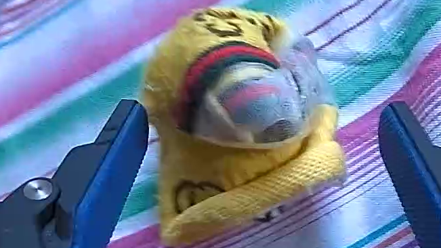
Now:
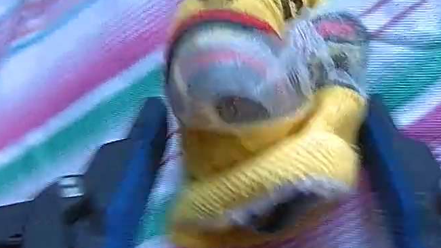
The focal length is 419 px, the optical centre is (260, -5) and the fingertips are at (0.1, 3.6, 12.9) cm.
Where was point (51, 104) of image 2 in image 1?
[23, 101]
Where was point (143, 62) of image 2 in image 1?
[114, 66]
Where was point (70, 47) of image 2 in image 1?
[43, 50]
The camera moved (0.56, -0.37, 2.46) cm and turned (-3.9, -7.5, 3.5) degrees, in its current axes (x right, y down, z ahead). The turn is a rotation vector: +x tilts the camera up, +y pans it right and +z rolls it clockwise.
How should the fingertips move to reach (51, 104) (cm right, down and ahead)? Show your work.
Same point in image 1: (23, 101)
Lens distortion: too large to triangulate
Depth by eye ≈ 16.0 cm
Right of the camera ≈ -9.1 cm
Down from the camera ≈ 4.7 cm
Offset = (right, down, depth) - fingertips = (-9.1, 4.7, 16.0) - (0.1, 3.6, 12.9) = (-9.2, 1.1, 3.1) cm
Between the fingers? no
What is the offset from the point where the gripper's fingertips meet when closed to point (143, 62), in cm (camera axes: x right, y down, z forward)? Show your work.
Same point in image 1: (114, 66)
Lens distortion: too large to triangulate
Depth by eye ≈ 15.3 cm
Right of the camera ≈ -4.5 cm
Down from the camera ≈ 2.5 cm
Offset = (right, down, depth) - fingertips = (-4.5, 2.5, 15.3) - (0.1, 3.6, 12.9) = (-4.6, -1.1, 2.4) cm
Between the fingers? no
